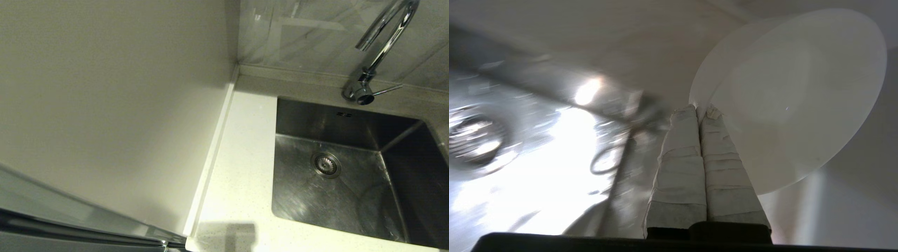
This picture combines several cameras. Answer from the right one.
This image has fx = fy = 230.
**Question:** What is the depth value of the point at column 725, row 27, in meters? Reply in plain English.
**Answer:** Depth: 0.281 meters.

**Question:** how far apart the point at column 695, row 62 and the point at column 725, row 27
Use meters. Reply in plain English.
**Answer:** About 0.057 meters apart.

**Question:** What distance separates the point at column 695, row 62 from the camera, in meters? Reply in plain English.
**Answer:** About 0.303 meters from the camera.

